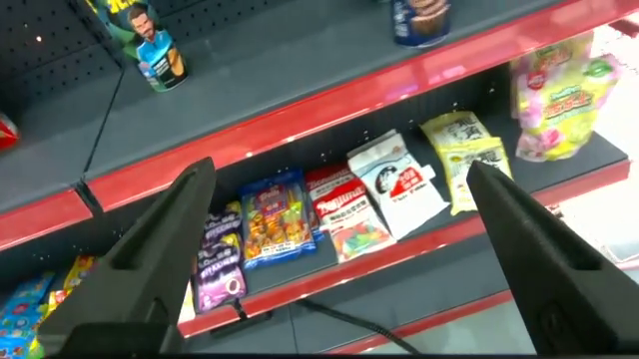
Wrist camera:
The estimated depth of point (422, 130) from the camera is 84cm.
The vector from point (422, 130) to point (352, 318) has a length of 58cm.
Comparing point (227, 314) with point (352, 318), the object at greater depth is point (352, 318).
The range offset of point (305, 108) beyond point (537, 226) is 28cm.
Point (227, 314) lies at a distance from point (130, 48) of about 54cm.
The distance separating point (305, 108) and point (382, 83) is roughly 9cm.
Point (130, 48) appears at a camera distance of 44cm.
